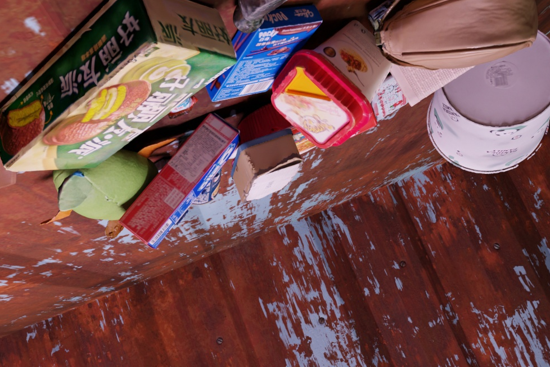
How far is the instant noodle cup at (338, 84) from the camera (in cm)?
64.0
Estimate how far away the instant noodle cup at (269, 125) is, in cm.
86.4
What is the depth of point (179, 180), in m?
0.721
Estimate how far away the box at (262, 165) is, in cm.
79.9
